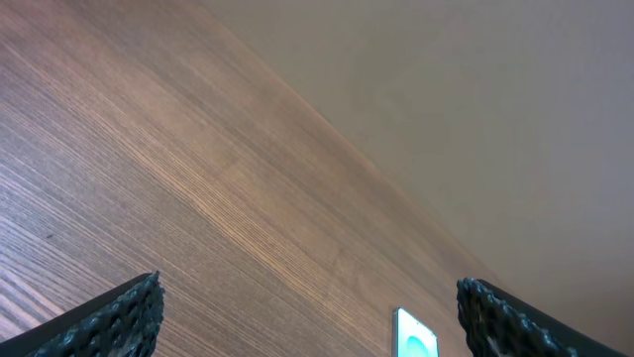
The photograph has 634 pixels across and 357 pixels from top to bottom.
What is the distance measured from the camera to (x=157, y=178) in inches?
11.05

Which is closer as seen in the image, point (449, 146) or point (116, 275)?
point (116, 275)

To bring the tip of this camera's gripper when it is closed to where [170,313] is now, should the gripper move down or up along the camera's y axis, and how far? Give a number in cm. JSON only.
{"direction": "down", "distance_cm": 5.9}

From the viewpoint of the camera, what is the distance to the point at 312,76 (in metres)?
0.588

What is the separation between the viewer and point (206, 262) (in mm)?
263

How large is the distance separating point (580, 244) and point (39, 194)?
0.834 metres

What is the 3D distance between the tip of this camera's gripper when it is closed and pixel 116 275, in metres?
0.181

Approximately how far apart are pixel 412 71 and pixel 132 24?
0.420 m

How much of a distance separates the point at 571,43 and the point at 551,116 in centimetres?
11.4

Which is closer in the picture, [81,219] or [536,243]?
[81,219]

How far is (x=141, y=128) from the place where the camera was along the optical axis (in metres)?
0.303

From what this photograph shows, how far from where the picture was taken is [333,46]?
55.5cm

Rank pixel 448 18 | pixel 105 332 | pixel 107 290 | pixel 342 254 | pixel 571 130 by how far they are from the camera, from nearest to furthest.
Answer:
pixel 105 332 < pixel 107 290 < pixel 342 254 < pixel 448 18 < pixel 571 130

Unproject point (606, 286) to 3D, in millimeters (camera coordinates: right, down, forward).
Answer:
(603, 222, 664)

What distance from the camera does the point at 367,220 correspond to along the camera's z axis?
0.481 metres

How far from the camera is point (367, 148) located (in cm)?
62.9

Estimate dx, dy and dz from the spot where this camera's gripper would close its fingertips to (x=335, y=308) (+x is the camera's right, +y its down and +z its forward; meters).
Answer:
(0.019, 0.098, 0.232)

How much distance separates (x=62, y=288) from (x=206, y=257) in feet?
0.319

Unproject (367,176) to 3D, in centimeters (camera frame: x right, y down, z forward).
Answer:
(8.8, -0.6, 58.1)

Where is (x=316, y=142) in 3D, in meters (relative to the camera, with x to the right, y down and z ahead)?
(-0.003, -0.061, 0.530)

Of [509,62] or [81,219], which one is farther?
[509,62]

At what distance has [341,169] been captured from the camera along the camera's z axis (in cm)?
53.1

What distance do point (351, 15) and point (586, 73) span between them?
38.0cm

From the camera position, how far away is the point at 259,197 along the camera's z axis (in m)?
0.355

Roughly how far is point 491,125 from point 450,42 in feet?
0.535

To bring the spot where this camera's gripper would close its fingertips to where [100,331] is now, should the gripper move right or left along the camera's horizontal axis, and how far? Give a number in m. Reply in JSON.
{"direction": "left", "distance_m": 0.047}

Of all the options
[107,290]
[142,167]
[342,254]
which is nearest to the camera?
[107,290]
